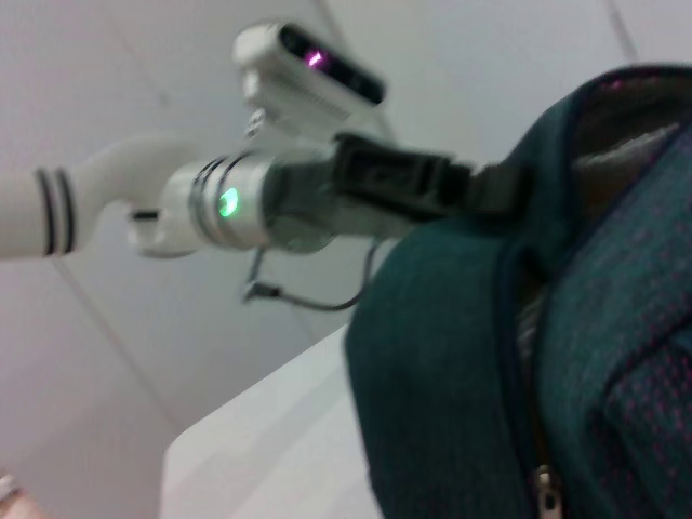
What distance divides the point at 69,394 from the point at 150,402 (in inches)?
6.76

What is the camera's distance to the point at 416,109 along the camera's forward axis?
101.9 cm

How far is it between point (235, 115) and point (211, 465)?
86.7 centimetres

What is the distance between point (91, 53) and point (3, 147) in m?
0.252

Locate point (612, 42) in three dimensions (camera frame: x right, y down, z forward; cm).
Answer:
(23.6, -19.9, 60.0)

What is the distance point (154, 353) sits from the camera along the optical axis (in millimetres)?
1456

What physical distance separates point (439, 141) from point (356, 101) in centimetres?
67.8

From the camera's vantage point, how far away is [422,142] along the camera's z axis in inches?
42.39

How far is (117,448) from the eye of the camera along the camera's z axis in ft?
4.959

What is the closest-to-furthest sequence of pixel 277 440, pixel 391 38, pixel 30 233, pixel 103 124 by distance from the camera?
1. pixel 30 233
2. pixel 277 440
3. pixel 391 38
4. pixel 103 124

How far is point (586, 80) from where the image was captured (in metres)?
0.656

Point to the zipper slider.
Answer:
(544, 481)

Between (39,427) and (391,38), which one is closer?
(391,38)

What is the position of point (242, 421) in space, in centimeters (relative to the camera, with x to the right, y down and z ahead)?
(-11.0, 15.9, 65.3)

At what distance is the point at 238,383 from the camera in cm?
151.3

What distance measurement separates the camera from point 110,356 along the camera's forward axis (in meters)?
1.443

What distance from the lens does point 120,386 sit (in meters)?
1.466

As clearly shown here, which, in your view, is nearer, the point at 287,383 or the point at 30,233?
the point at 30,233
